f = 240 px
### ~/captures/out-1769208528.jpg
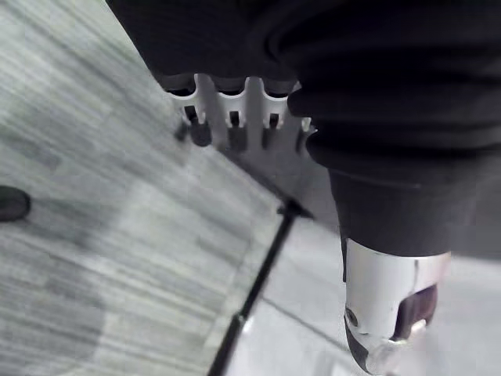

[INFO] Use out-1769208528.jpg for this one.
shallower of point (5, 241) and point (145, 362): point (5, 241)
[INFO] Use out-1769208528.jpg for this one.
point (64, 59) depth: 52.0 cm
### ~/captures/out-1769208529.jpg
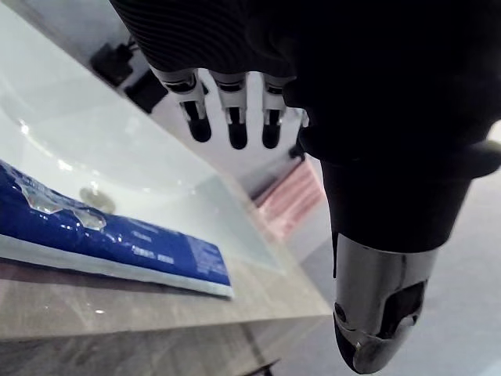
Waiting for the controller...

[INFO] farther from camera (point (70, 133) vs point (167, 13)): point (70, 133)
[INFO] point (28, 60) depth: 28.7 cm
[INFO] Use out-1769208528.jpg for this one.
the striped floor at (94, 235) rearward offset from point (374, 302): 45.4 cm
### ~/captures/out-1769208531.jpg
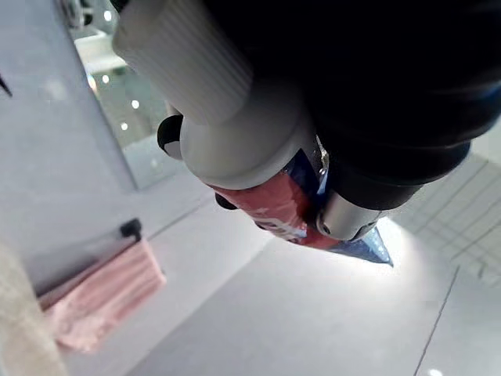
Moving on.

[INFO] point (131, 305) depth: 80.7 cm
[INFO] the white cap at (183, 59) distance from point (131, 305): 94.6 cm
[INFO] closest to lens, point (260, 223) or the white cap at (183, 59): the white cap at (183, 59)
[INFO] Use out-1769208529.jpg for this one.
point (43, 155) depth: 33.6 cm
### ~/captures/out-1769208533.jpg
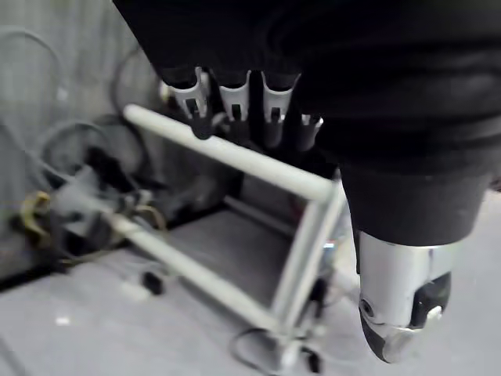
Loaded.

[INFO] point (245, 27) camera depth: 6.1 cm
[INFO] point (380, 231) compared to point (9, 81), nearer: point (380, 231)
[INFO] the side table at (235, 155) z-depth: 60.2 cm
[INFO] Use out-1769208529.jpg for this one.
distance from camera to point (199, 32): 7.0 cm
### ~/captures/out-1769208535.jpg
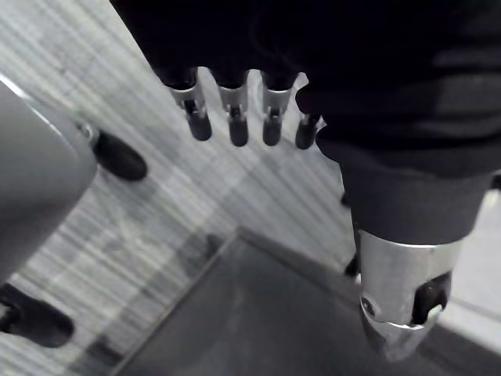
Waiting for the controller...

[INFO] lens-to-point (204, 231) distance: 62.8 cm
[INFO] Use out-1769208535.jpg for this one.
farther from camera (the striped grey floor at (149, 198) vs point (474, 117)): the striped grey floor at (149, 198)
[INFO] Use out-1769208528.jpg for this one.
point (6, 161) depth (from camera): 46.0 cm
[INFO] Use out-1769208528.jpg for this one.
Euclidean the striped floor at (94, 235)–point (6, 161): 21.2 cm
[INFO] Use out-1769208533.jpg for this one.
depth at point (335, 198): 49.9 cm
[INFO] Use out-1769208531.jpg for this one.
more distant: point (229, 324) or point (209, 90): point (229, 324)
